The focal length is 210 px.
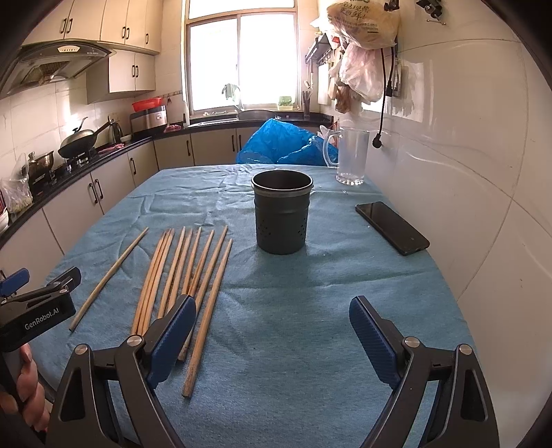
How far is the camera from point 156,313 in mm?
210

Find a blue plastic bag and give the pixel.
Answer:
[279,141]

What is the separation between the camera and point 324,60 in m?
1.200

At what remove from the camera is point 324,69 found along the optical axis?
1.216 meters

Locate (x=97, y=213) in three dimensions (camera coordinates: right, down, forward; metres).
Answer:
(-1.020, -0.148, 0.923)

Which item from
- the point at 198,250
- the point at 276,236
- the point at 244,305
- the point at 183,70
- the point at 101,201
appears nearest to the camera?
the point at 244,305

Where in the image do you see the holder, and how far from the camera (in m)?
[281, 214], 0.262 m

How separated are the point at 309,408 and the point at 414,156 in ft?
2.053

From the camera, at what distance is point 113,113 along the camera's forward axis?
52.33 inches

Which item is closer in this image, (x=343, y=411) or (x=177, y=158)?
(x=343, y=411)

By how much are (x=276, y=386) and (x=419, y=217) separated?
0.541 metres

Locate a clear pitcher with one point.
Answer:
(350,155)

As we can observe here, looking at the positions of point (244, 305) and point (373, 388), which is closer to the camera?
point (373, 388)

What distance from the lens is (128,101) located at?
4.789 feet

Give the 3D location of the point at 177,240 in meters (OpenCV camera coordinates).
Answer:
(-0.157, 0.003, 0.327)

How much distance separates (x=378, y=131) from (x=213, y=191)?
0.652 metres

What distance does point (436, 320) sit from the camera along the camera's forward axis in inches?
7.49

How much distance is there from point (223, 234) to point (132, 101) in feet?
7.696

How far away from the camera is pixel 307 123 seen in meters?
1.361

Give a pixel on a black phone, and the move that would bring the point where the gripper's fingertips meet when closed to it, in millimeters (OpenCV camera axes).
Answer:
[391,227], offset (218, -58, 215)

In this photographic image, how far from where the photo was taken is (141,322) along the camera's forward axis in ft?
0.639
